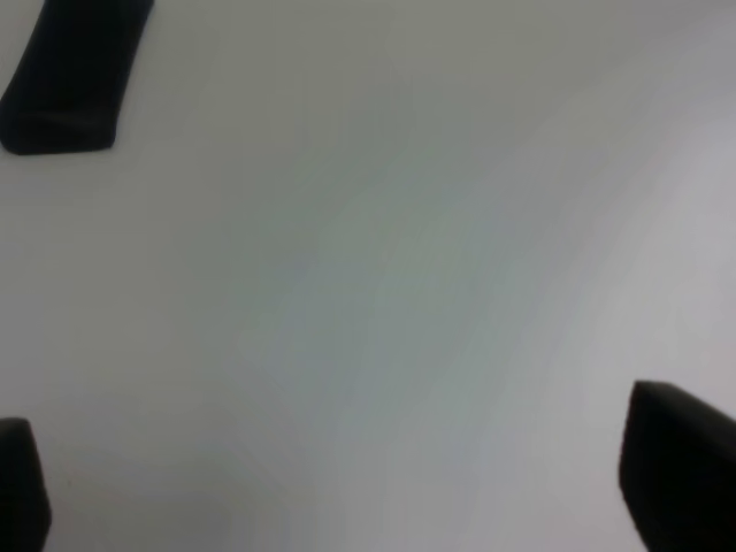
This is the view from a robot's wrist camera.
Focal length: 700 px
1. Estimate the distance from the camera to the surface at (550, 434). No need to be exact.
Roughly 37 cm
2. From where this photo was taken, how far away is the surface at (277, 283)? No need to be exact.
Roughly 41 cm
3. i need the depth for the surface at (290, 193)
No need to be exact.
Roughly 45 cm
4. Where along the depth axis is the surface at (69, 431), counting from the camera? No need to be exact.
Roughly 37 cm
